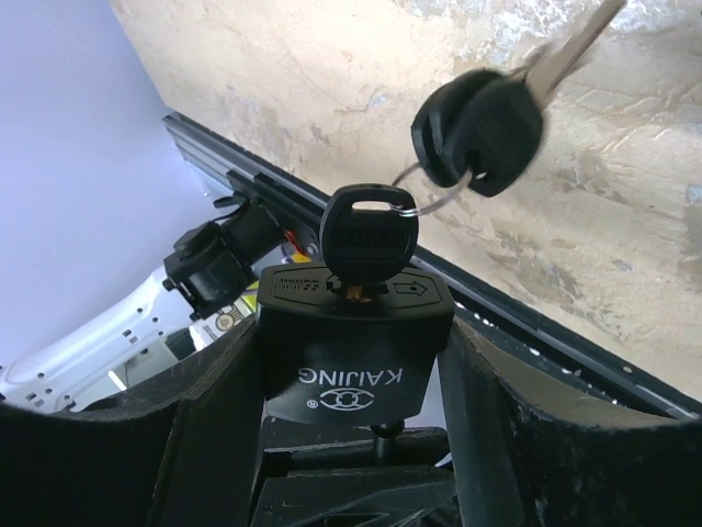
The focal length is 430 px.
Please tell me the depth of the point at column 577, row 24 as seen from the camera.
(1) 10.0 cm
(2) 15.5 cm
(2)
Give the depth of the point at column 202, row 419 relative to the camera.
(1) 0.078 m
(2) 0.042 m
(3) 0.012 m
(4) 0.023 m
(1)
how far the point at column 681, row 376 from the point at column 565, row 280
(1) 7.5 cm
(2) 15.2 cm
(1)
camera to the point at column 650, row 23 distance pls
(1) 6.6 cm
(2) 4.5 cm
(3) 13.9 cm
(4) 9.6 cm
(3)
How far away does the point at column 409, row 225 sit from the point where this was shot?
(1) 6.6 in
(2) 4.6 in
(2)
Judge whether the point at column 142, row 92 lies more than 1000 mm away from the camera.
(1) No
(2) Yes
(1)
